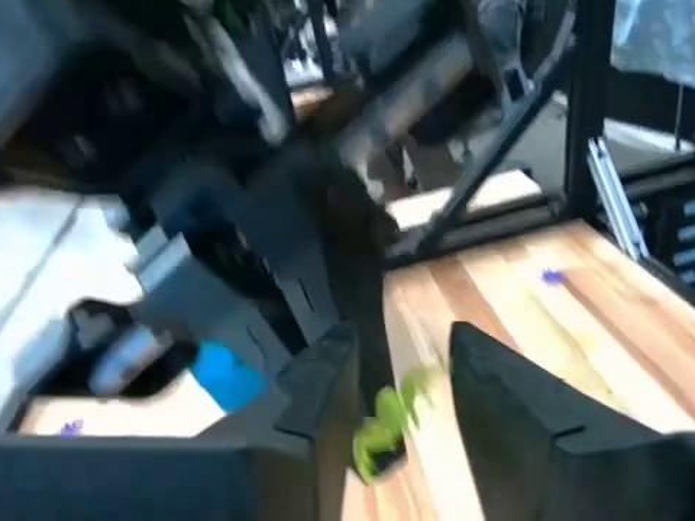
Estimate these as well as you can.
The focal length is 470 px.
(1) How far does the camera sit from the yellow-green spidery plastic trinket located at (388, 420)? Give it in inches. No need to be exact. Answer in a sentence.
Solution: By my estimate, the yellow-green spidery plastic trinket located at (388, 420) is 4in from the camera.
(2) what's the real distance the yellow-green spidery plastic trinket located at (388, 420) to the point at (64, 372)
Give it in inches. No need to be exact. Answer in a sentence.
Solution: In the real scene, the yellow-green spidery plastic trinket located at (388, 420) and the point at (64, 372) are separated by 5in, point to point.
(3) How far off is the point at (304, 323) from whoever took this picture? Give it in inches. No need to be exact. Answer in a sentence.
Solution: The point at (304, 323) lies at roughly 5in from the camera.
(4) How far off is the point at (73, 340) from whoever took this picture? Give it in inches. No need to be exact. Answer in a sentence.
Solution: The depth at the point at (73, 340) is 6in.
(5) What's the depth of the point at (64, 372) in this frame? Give it in inches. No need to be exact. Answer in a sentence.
Solution: By my estimate, the point at (64, 372) is 7in from the camera.
(6) delta depth the point at (488, 227) vs the point at (135, 382)? Give it in inches. No need to be exact. Answer in a sentence.
Solution: The distance from the camera to the point at (488, 227) minus the distance to the point at (135, 382) comes out to 18in.
(7) Which is farther out, the point at (73, 73) or the point at (245, 418)? Answer in a sentence.
Solution: Of the point at (73, 73) and the point at (245, 418), the one sitting further away is the point at (73, 73).
